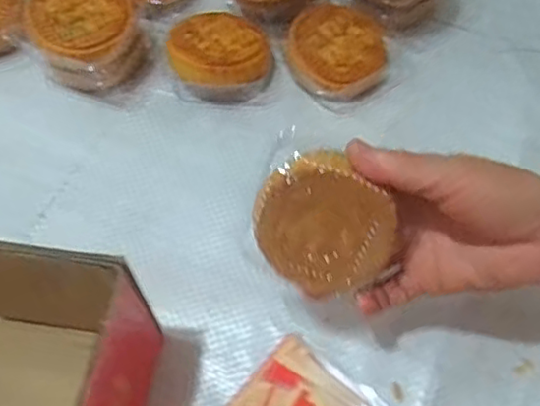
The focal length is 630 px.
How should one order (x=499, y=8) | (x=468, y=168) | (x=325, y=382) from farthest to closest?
(x=499, y=8) → (x=325, y=382) → (x=468, y=168)

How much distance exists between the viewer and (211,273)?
1.366 feet

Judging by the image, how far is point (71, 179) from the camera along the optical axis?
0.457 metres

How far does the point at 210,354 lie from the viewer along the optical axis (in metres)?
0.389

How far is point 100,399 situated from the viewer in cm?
30.0

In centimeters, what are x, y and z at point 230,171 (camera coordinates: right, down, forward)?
(-2.8, -2.2, 45.3)

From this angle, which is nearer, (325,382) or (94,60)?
(325,382)

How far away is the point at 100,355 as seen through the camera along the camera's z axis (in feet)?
0.983

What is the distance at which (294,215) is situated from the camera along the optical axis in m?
0.313

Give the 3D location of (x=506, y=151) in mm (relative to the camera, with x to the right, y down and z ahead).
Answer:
(175, -38, 456)

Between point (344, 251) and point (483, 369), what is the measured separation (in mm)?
135

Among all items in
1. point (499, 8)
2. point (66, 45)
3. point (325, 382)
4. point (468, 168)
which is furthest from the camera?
point (499, 8)

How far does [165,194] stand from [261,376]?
0.153m

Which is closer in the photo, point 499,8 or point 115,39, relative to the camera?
point 115,39

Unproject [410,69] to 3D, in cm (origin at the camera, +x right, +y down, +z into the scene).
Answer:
(11.3, -10.7, 50.1)

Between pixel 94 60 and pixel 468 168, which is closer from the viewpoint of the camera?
pixel 468 168

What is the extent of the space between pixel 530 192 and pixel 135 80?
32.3 cm

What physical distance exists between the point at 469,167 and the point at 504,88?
22.3 centimetres

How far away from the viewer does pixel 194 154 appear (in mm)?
464

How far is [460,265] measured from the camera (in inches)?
12.57

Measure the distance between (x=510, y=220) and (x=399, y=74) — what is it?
234mm

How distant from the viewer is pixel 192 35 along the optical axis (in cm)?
47.9

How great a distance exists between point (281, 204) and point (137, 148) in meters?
0.193
